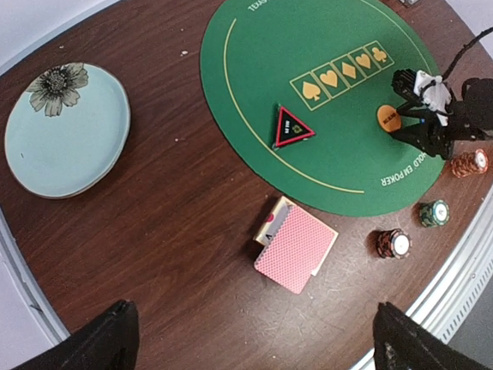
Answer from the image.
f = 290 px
**My fingers vs the black-red triangle marker: how far apart, left to right? Give it in mm. Positive means left.**
-52

**The orange disc — how far ahead of the fingertips along the approach axis? Give it in mm.**
376

**Need to know: does aligning with the orange disc require a leftward move of the jaws?**
no

**how far till the fingertips are even with the black-red triangle marker
Give it in mm.**
318

